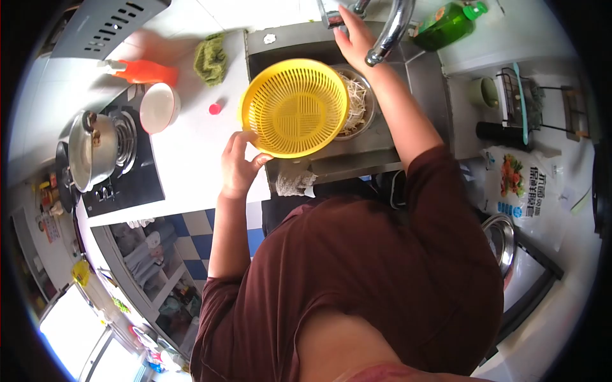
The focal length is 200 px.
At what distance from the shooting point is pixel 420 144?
0.967 feet

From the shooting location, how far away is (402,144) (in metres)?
0.321

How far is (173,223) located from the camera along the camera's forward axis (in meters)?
1.260

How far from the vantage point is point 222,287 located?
0.963ft

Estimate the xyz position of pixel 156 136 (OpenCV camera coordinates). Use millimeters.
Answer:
(-452, -156, 447)

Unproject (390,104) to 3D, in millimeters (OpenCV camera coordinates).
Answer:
(142, -142, 290)

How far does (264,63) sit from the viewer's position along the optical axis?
48.6 centimetres

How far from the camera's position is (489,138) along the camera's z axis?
0.472 metres

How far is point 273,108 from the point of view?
1.325 feet

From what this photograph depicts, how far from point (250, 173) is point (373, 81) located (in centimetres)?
27.3

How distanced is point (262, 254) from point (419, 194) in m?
0.263

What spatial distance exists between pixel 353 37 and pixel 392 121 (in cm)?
16.7

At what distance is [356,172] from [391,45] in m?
0.410

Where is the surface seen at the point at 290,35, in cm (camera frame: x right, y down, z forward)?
(-4.3, -40.6, 40.2)

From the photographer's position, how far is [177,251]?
1383 millimetres

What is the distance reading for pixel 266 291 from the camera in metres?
0.214
